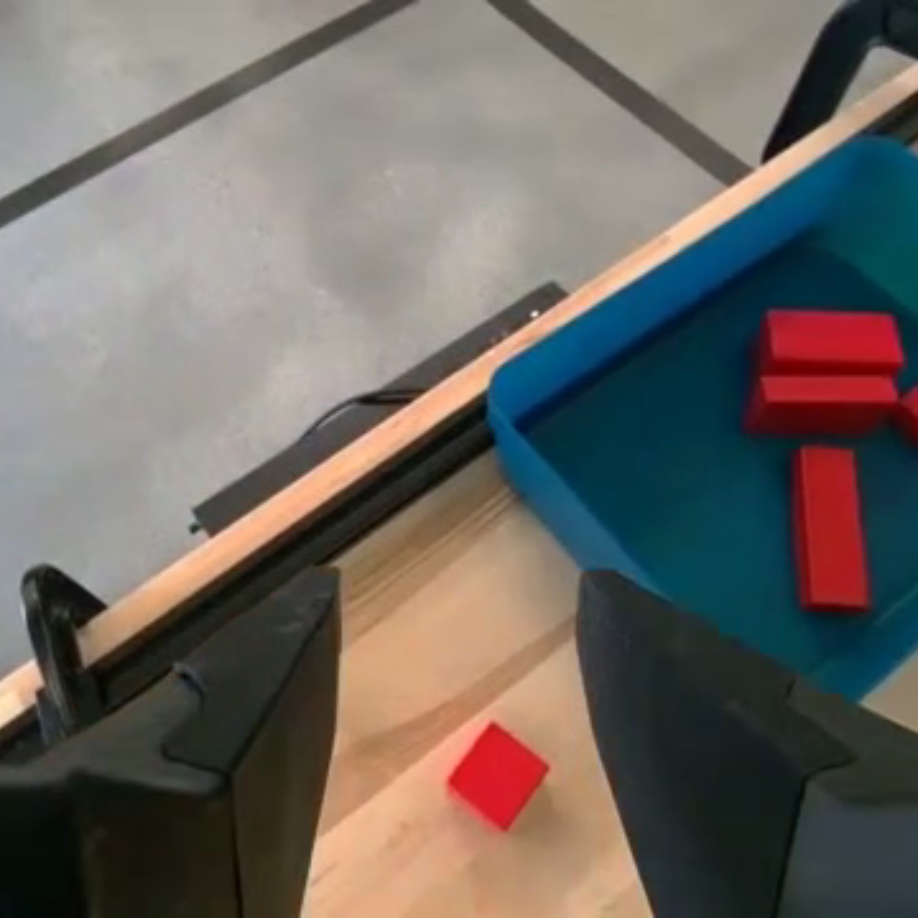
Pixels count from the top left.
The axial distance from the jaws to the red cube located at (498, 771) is 163 mm.
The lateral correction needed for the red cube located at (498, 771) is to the right.
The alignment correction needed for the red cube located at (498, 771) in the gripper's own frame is 28 mm right and 164 mm down.
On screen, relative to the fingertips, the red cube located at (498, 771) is lower.
